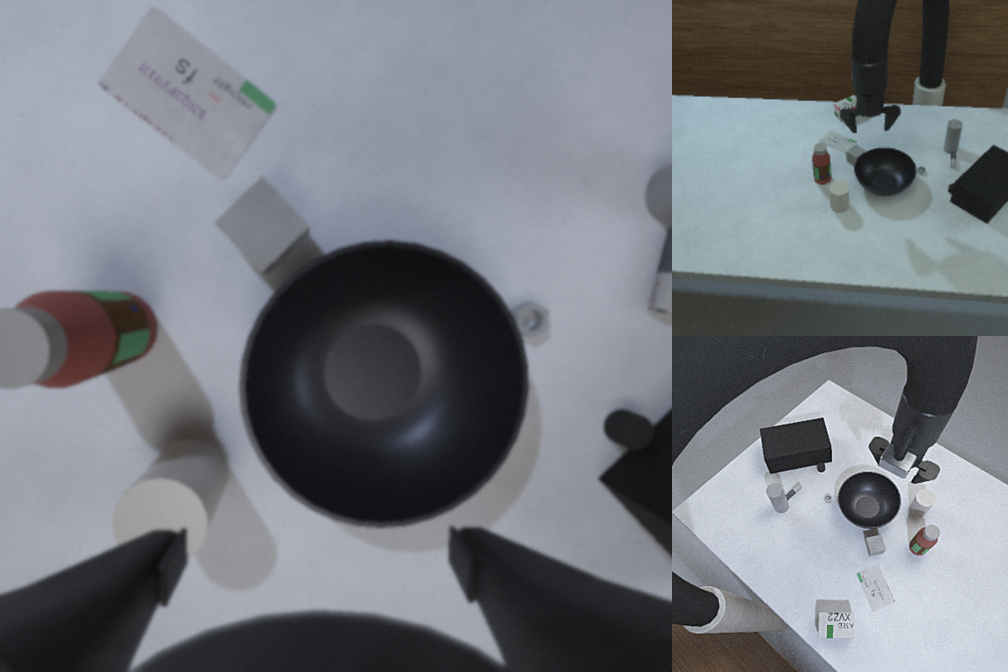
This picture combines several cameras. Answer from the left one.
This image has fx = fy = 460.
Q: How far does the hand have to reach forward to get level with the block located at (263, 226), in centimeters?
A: 14.2 cm.
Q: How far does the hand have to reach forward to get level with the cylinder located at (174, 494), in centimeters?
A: 11.4 cm.
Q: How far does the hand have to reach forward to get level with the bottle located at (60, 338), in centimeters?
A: 7.9 cm.
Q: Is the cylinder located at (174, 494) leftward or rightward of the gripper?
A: Left.
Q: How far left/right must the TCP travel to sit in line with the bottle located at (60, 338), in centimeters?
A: Left: 9.9 cm.
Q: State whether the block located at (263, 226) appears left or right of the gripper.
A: Left.
